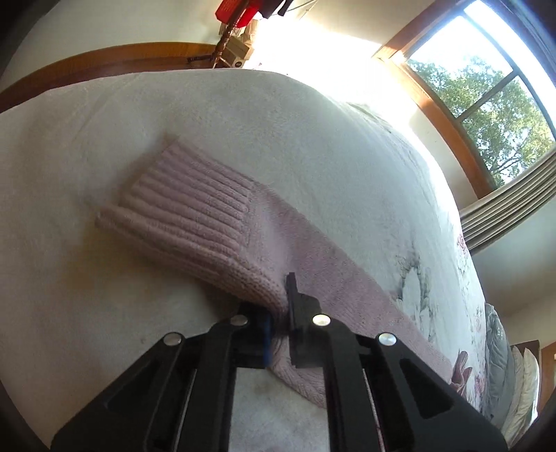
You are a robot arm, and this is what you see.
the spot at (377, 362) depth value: 6 centimetres.
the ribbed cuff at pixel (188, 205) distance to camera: 11 centimetres.
